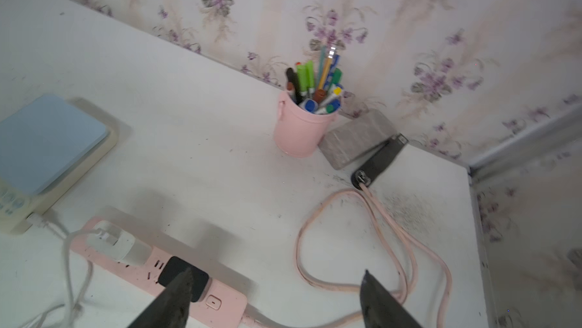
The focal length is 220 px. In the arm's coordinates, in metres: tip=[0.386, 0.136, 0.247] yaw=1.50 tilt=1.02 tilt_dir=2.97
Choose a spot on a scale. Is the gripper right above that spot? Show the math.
Scale: pixel (23, 163)
Going straight down, the gripper lands at: (245, 297)
Offset right in the image ≈ -0.312 m
Offset up in the image ≈ 0.143 m
Image right, in the arm's axes = (cos(yaw), sin(yaw)) = (cos(1.50), sin(1.50)) = (0.071, 0.997)
Image up, in the arm's axes = (-sin(yaw), cos(yaw)) = (-0.997, 0.071)
Move = offset right · image right + offset up · image up = -0.312 · (0.071, 0.997) + 0.143 · (-0.997, 0.071) = (-0.165, -0.301) m
Target = tip + move = (0.386, 0.136) + (-0.165, -0.301) = (0.221, -0.165) m
Distance to move = √((-0.165)² + (-0.301)²) = 0.343 m
Lined up (within 0.02 m)? 0.343 ≥ 0.02, so no
